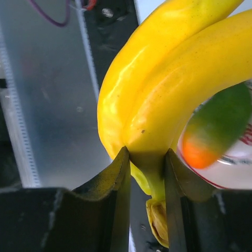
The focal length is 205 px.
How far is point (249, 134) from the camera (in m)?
0.261
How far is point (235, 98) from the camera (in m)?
0.233
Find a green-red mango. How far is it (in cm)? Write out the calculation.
Location: (217, 126)
Opposite edges: (184, 157), (250, 92)
Span in the image = sqrt((250 - 184)^2 + (157 - 92)^2) = 93 px
Actual span ≈ 11.7 cm
Distance = focal length * actual span / span in the image = 205 * 11.7 / 93 = 25.8 cm
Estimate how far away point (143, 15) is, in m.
0.319
